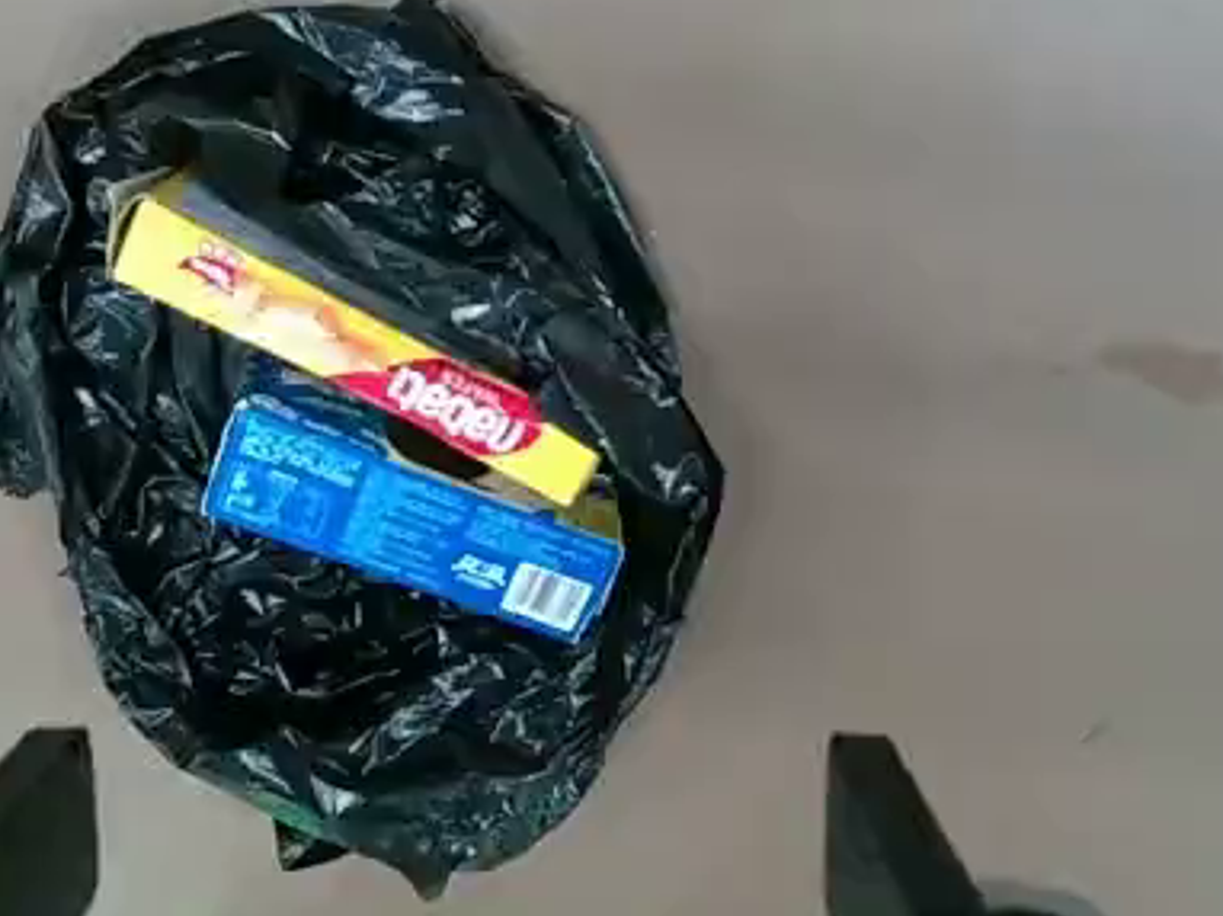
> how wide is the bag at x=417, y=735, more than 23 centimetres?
Yes.
